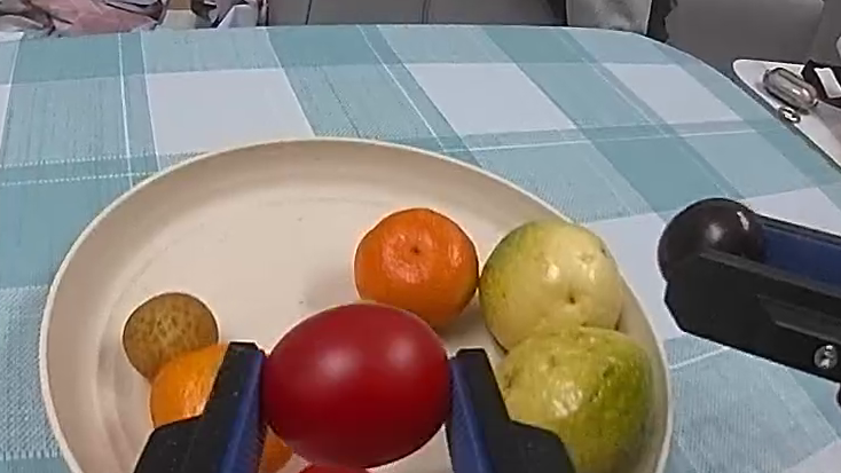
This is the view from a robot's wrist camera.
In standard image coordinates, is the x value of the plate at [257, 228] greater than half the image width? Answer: no
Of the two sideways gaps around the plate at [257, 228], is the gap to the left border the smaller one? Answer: yes
